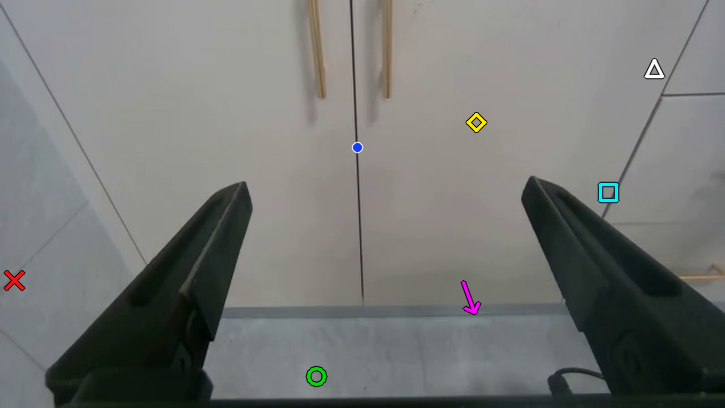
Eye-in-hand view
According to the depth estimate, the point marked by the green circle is 76.4 centimetres from the camera.
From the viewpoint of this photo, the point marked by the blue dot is 53.7 centimetres away.
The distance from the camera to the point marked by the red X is 47.0 centimetres.
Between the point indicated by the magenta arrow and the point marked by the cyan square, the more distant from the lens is the point indicated by the magenta arrow.
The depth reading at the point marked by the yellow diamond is 51.3 centimetres.
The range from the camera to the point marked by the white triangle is 46.6 centimetres.
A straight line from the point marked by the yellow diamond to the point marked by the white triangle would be 23.5 centimetres long.
